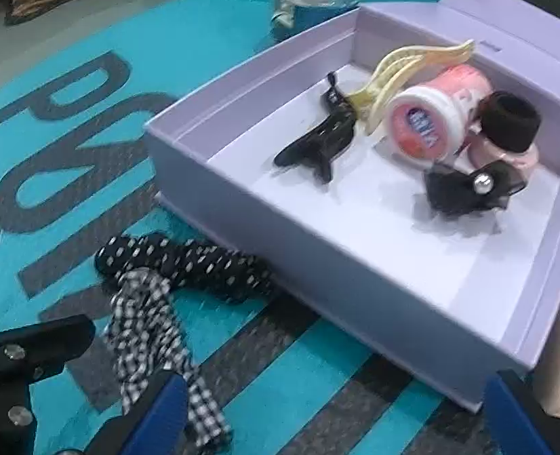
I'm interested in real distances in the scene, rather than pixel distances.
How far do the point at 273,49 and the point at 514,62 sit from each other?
196 millimetres

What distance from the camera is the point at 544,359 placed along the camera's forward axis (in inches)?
6.88

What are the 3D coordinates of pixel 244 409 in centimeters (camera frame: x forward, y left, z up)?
(18.4, 1.9, -8.5)

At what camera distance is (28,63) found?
0.395 meters

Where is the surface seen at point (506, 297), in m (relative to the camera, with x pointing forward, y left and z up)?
(0.214, -0.131, -0.039)

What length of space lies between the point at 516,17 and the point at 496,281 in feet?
1.295

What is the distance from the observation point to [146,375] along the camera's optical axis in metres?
0.176

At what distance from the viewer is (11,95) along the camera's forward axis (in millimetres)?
347

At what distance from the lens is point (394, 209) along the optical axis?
252 mm

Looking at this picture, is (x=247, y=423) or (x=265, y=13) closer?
(x=247, y=423)

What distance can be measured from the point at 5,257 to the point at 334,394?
0.223 m

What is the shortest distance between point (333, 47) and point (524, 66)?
0.161 m

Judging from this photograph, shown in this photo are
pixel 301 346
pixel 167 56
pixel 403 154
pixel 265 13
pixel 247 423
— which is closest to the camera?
pixel 247 423

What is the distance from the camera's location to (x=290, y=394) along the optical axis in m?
0.190

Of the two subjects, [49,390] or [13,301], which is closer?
[49,390]

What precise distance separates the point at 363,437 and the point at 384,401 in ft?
0.069

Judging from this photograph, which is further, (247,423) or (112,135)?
(112,135)

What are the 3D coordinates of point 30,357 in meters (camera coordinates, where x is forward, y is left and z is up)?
(0.115, 0.083, -0.040)

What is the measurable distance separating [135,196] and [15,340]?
164mm

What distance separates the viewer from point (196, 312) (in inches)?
8.50

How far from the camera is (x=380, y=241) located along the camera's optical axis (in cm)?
23.8

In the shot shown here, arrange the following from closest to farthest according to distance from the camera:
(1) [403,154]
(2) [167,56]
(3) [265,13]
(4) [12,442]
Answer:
(4) [12,442]
(1) [403,154]
(2) [167,56]
(3) [265,13]

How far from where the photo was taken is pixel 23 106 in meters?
0.334
